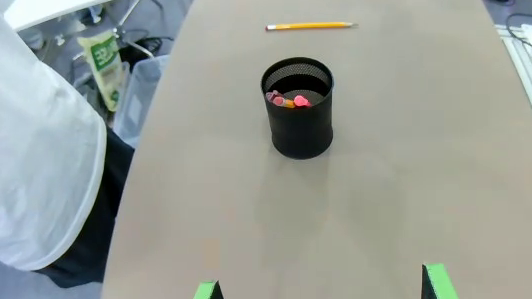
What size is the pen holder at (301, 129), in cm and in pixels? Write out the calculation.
Real size ≈ 12.5 cm
Edges: (297, 57), (297, 158)
Apparent size = 158 - 57 = 101 px
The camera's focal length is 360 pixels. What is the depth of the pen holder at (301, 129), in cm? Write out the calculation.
Depth = focal length · real size / apparent size = 360 · 12.5 / 101 = 44.6 cm
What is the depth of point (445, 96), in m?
0.51
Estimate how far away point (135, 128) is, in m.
1.58
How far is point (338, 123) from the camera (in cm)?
48.9
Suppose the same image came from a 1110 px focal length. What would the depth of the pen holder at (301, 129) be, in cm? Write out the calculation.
Depth = focal length · real size / apparent size = 1110 · 12.5 / 101 = 137.4 cm
